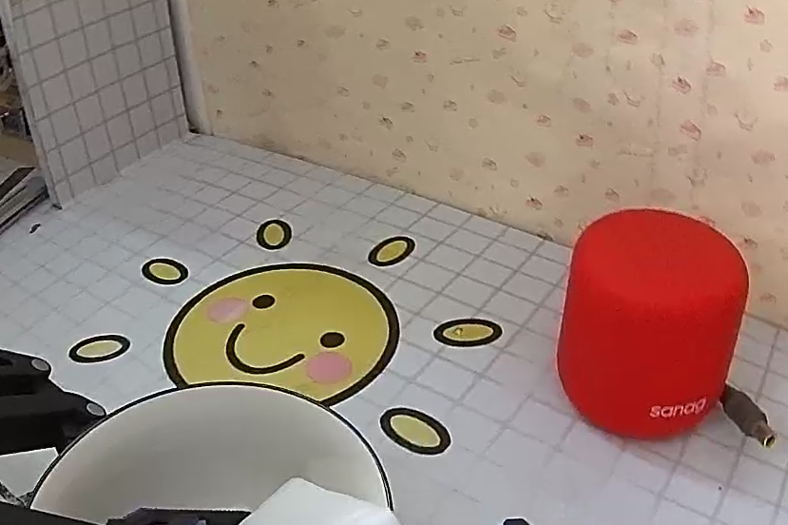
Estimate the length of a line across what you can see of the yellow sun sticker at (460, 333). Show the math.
Real size ≈ 3.5 cm
Edge pixels: (433, 335), (502, 330)
Size in pixels = √((502 − 433)² + (335 − 330)²) = 69 px
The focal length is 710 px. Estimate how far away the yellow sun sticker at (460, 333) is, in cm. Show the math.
Depth = focal length × real size / size in pixels = 710 × 3.5 / 69 = 36.0 cm
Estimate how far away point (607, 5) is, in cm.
30.4
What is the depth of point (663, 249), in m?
0.268
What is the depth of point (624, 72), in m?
0.320
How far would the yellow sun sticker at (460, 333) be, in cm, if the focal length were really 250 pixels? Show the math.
Depth = focal length × real size / size in pixels = 250 × 3.5 / 69 = 12.7 cm
